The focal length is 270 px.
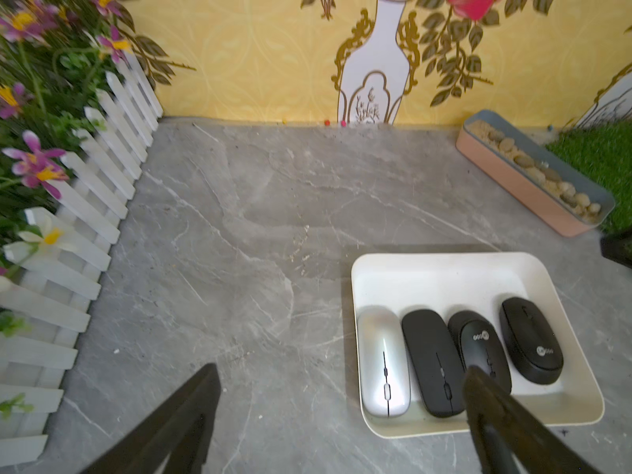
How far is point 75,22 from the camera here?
0.348 m

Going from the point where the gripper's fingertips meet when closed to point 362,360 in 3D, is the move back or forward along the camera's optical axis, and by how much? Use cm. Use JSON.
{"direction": "forward", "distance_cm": 20.7}

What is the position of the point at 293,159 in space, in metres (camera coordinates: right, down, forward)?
(-0.037, -0.129, 0.471)

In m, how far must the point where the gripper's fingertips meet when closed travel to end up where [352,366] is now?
0.247

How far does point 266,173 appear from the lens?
45.6 centimetres

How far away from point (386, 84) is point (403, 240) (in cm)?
28.7

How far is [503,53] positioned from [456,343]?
1.551 ft

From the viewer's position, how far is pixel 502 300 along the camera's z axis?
35.0cm

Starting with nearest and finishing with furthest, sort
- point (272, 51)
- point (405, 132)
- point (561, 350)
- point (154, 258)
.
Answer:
point (561, 350)
point (154, 258)
point (272, 51)
point (405, 132)

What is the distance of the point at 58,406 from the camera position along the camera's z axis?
12.07 inches

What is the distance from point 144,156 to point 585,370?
2.225 feet

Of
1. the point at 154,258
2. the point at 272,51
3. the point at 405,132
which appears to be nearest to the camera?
the point at 154,258

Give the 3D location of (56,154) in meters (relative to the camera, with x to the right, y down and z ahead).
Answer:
(-0.242, -0.073, 0.266)

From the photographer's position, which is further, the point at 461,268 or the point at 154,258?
the point at 154,258

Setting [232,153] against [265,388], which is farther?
[232,153]

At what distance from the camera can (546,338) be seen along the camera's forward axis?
0.306 meters

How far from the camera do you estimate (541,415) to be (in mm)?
290

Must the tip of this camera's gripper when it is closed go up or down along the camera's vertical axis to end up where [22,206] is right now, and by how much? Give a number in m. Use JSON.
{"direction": "up", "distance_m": 0.076}

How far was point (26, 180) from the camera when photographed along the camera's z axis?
248 millimetres

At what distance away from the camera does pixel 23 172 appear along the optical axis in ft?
0.799

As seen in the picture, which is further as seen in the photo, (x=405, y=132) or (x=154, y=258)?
(x=405, y=132)

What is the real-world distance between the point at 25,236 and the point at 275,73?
39.2 centimetres

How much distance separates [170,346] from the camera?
1.094 ft

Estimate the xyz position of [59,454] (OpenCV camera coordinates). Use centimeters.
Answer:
(-25.4, 20.3, 28.9)

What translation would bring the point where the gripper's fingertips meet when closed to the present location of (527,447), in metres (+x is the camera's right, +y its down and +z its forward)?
(0.043, -0.002, -0.036)

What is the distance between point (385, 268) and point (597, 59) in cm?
55.0

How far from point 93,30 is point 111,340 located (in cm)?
36.9
